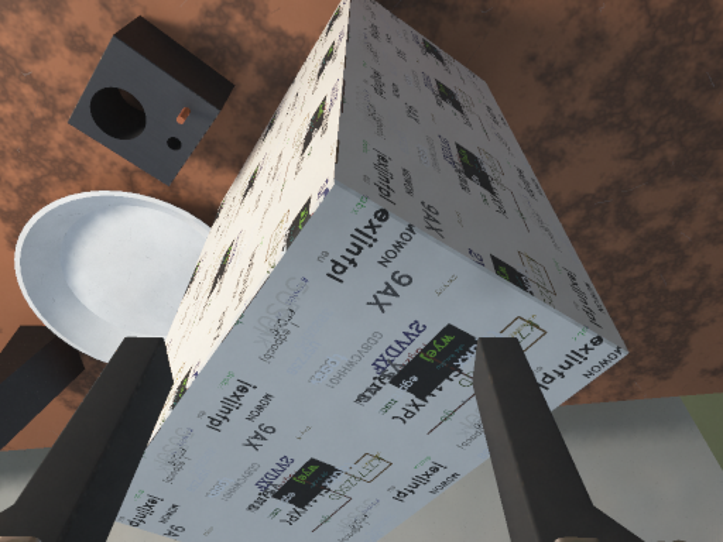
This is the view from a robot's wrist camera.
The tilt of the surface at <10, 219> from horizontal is 0°.
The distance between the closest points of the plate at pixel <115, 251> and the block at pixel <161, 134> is 28 mm.
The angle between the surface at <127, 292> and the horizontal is 0°.
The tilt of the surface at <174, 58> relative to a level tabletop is 90°.
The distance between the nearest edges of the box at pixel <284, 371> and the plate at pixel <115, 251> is 9 mm.
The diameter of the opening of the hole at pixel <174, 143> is 9 mm.
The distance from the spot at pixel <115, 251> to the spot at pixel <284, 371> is 334 mm.
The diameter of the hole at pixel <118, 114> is 33 mm.
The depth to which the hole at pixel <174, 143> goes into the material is 13 mm.
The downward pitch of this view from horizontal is 53°.
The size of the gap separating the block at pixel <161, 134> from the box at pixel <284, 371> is 31 mm.
